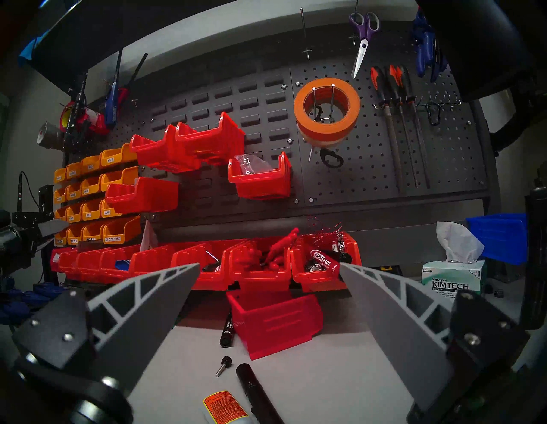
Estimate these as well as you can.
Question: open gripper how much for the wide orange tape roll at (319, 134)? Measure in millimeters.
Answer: ~116 millimeters.

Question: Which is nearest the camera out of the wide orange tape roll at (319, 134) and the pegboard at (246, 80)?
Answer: The wide orange tape roll.

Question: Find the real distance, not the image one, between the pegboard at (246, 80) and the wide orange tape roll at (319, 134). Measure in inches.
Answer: ~12.9 inches.

